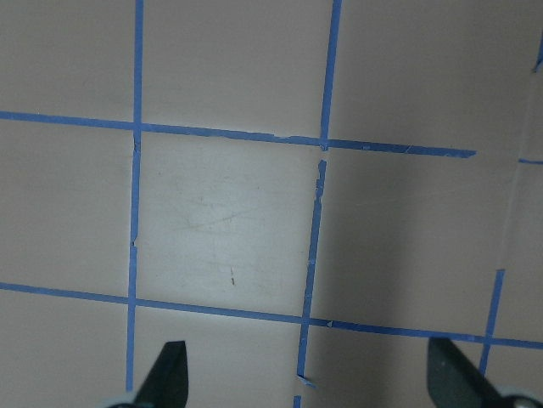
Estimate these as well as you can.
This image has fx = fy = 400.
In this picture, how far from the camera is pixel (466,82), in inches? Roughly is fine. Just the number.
18
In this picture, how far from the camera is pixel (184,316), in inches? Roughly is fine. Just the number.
21
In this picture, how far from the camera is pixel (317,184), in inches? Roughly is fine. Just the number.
20
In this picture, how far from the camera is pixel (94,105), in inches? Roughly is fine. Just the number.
19
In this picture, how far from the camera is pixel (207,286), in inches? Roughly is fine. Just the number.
21
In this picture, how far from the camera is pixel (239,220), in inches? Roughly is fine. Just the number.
20
